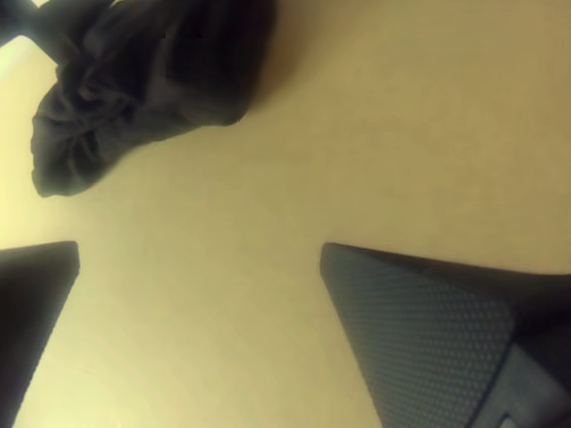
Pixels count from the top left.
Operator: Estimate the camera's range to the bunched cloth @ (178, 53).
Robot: approx. 24.3 centimeters
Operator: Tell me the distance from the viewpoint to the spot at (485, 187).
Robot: approx. 18.5 centimeters
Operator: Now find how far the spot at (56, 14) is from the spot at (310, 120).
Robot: approx. 20.5 centimeters
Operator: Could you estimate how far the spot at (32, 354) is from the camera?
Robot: approx. 7.5 centimeters
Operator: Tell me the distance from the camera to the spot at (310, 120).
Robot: approx. 24.5 centimeters
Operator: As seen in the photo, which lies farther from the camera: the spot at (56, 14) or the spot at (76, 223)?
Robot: the spot at (76, 223)
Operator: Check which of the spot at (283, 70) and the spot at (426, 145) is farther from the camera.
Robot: the spot at (283, 70)
